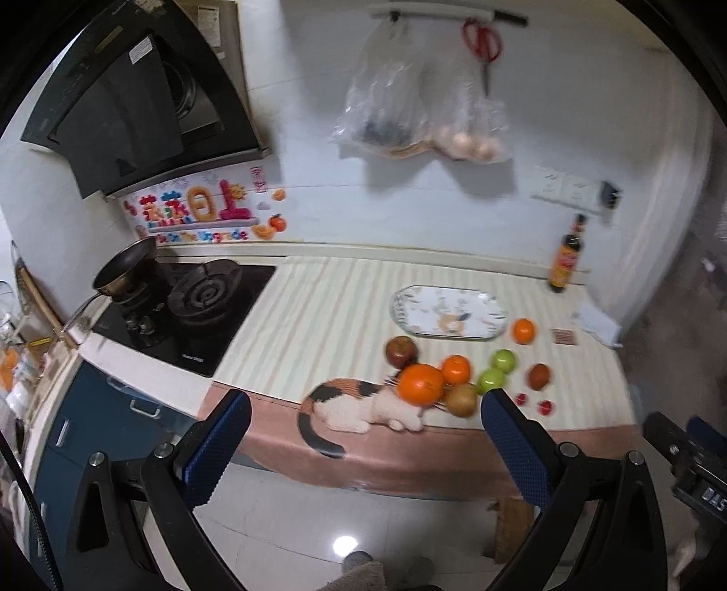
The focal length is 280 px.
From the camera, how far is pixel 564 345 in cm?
57.2

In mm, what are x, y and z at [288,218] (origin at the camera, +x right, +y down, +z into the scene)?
(-233, -270, 791)

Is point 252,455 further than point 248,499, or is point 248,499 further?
point 248,499

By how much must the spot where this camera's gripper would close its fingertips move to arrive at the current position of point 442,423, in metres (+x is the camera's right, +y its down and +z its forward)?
(0.144, 0.179, 0.346)

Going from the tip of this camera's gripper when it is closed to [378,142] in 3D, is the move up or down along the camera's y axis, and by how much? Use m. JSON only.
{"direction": "up", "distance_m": 0.364}

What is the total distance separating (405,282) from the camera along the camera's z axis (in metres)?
0.759

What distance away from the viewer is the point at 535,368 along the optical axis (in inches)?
19.62

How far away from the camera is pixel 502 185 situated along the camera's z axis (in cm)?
59.5

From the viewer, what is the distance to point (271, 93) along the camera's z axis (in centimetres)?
51.0

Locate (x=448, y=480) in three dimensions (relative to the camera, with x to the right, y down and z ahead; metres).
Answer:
(0.155, 0.321, 0.434)

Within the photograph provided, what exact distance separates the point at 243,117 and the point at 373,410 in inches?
26.87

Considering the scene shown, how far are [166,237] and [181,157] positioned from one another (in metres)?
0.486

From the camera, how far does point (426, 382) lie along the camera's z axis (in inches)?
18.59

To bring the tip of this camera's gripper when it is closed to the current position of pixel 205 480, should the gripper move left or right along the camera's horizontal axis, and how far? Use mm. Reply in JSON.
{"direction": "left", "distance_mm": 53}

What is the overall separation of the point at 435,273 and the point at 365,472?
0.556 meters

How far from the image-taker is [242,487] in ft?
3.359

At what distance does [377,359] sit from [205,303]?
51.4 cm

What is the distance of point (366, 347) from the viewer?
0.613 m

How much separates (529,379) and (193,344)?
0.801 m

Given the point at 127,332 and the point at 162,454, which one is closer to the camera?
the point at 162,454

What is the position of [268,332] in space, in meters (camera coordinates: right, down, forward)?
(-0.236, 0.058, 0.655)

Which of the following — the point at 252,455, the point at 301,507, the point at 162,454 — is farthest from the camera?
the point at 301,507

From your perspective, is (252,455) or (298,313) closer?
(252,455)

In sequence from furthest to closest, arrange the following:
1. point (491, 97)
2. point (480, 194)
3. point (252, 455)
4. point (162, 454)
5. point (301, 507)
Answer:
point (301, 507) > point (480, 194) > point (252, 455) > point (491, 97) > point (162, 454)

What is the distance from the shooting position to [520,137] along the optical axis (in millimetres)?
491

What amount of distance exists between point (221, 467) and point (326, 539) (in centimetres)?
121.3

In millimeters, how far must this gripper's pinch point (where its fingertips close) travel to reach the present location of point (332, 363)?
467
